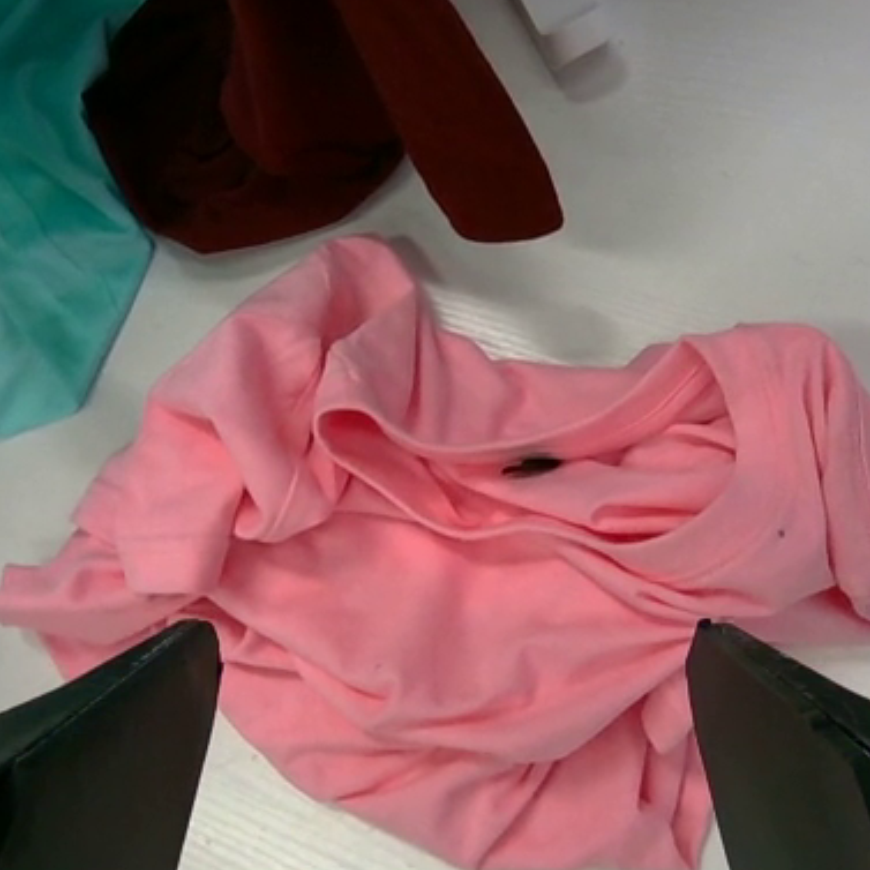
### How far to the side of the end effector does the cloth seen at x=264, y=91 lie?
Left: 2.8 in.

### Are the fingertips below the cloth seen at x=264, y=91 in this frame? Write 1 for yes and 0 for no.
1.

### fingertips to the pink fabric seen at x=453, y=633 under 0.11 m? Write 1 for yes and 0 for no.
0

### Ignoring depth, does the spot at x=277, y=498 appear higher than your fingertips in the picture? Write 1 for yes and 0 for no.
1.

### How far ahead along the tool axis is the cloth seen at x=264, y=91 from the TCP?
10.4 in.

